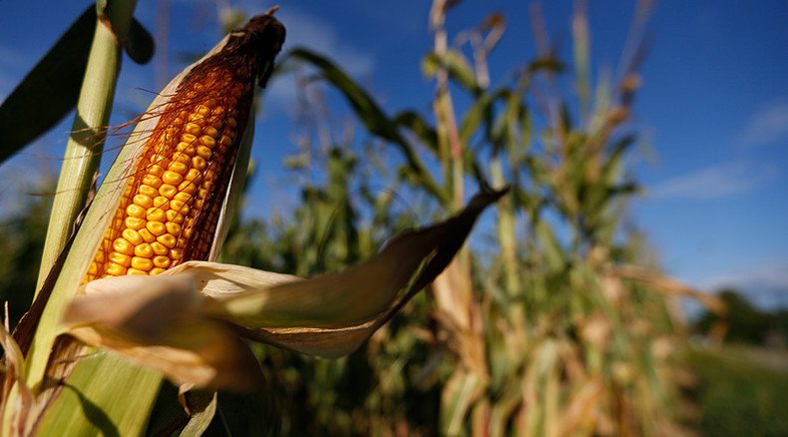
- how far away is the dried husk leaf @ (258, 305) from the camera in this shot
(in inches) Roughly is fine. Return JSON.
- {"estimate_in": 7}
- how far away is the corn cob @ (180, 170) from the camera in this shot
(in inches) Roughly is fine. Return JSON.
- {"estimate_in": 10}
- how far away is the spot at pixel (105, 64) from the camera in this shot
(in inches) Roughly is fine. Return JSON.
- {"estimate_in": 10}
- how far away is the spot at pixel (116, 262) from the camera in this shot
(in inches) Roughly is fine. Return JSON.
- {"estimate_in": 9}
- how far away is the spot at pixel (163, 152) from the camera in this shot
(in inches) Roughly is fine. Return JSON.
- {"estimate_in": 10}
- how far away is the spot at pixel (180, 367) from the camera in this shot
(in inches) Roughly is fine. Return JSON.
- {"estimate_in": 7}
